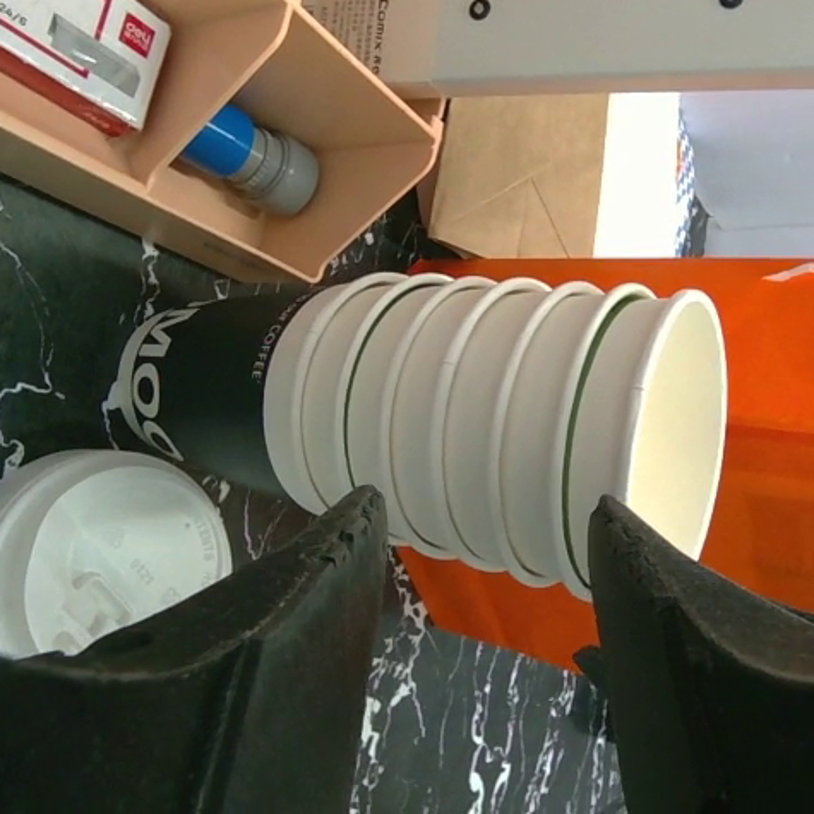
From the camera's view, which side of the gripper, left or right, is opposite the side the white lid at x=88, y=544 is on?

Right

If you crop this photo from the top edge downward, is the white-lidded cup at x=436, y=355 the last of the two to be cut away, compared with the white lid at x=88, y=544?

No

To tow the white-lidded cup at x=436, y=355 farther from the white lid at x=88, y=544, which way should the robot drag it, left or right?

Right

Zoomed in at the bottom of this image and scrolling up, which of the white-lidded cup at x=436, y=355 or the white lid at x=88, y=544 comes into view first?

The white lid

